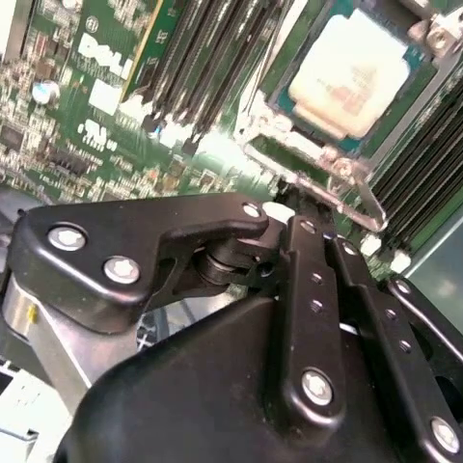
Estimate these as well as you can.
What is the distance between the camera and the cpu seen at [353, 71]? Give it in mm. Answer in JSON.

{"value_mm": 169}

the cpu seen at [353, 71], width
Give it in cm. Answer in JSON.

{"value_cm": 4.4}

